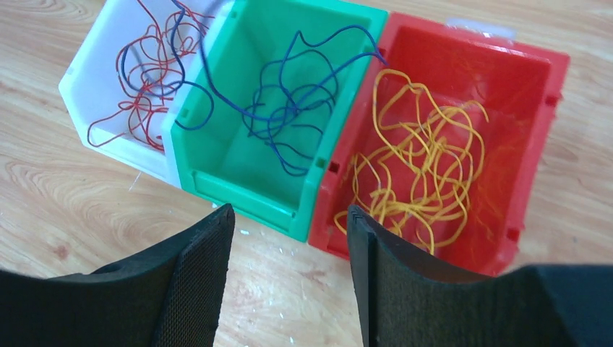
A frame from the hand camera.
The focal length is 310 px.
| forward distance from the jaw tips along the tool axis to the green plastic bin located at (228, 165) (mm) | 118 |
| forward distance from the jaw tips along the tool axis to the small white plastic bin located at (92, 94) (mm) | 154 |
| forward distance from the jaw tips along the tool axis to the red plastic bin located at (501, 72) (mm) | 117 |
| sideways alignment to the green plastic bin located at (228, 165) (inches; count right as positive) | -2.6 |
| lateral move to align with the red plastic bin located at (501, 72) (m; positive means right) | +0.148 |
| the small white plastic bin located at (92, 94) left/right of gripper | left |
